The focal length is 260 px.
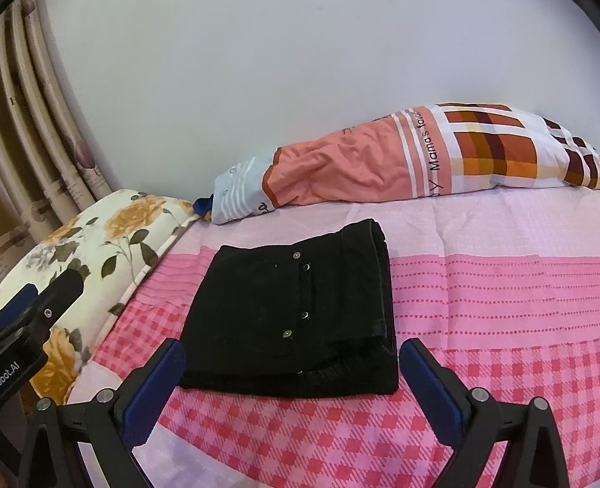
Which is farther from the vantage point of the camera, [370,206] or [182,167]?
[182,167]

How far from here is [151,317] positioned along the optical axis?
391 millimetres

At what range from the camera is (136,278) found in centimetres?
48.5

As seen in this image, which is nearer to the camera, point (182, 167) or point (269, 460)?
point (269, 460)

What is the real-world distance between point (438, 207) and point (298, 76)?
1.420 ft

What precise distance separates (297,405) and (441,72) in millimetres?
687

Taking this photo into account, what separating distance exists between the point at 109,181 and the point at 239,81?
2.360 feet

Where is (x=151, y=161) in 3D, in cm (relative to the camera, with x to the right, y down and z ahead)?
(-50.7, -29.8, 75.1)

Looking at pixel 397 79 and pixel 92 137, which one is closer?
pixel 397 79

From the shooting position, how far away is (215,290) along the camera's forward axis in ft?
1.16

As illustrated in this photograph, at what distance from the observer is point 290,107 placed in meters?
0.58

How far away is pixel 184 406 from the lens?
0.819ft

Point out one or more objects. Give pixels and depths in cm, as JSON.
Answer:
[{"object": "pink checked bed", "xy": [480, 308], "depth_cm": 23.8}]

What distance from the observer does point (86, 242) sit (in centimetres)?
48.4

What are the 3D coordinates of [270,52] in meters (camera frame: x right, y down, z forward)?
(-0.066, -0.466, 0.492)

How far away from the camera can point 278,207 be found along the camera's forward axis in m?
0.57

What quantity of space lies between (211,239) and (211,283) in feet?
0.65

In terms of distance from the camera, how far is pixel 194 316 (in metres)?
0.33
